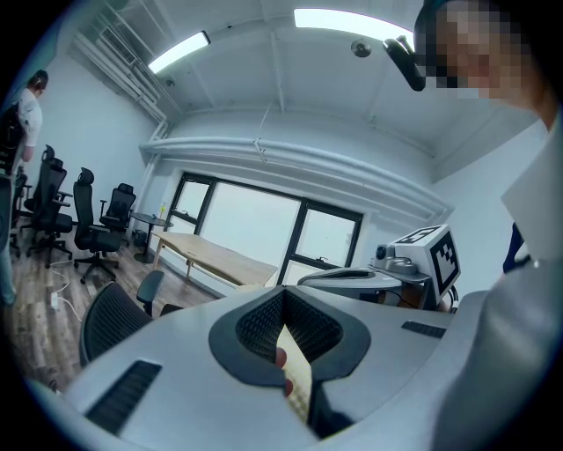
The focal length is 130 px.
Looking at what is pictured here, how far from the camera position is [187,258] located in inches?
43.19

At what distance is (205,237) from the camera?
2.34m

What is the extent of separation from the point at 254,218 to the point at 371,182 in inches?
71.77

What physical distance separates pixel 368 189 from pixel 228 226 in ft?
7.73

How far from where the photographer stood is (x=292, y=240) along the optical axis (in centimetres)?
209.6

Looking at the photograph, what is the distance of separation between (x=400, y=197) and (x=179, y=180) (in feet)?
13.64

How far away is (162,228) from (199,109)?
292.7cm

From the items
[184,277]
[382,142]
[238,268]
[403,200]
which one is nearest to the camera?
[238,268]

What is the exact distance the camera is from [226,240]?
7.443 feet

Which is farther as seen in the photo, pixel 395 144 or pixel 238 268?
pixel 395 144

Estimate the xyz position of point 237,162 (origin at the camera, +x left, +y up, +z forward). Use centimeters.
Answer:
(76.4, 101.6, 206.5)

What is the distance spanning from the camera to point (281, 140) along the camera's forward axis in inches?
74.75

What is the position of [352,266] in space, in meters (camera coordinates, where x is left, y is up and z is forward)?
(-1.058, -0.662, 1.839)

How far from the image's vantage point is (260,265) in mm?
1611

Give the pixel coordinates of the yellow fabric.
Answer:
(299, 380)

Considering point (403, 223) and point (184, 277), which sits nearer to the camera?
point (403, 223)

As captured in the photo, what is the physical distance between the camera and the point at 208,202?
2386 mm

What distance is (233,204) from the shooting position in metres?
2.34
